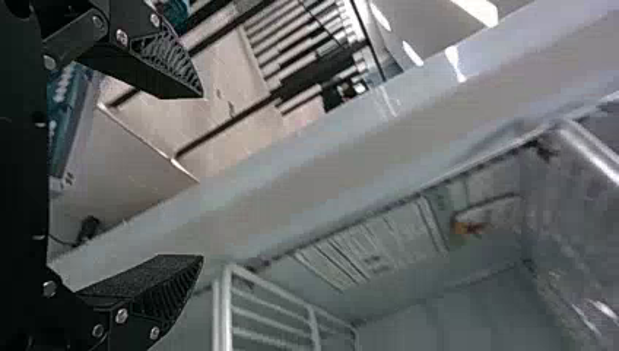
### What's the distance from my viewpoint to the surface at 556,223? No need to be exact. Spell it out.
two hundred ninety-three millimetres

### How far is the surface at 307,280 from where the picture was taken? No need to be exact. Spell it out.
three hundred sixty millimetres

### How much more distant from the viewpoint is the surface at 434,230 than the surface at 250,164? No need to be exact. Spell it out.
seventy-seven millimetres

### For this image, determine the depth of the surface at 94,231. No need to be exact. Spell it out.
one thousand three hundred twenty-seven millimetres

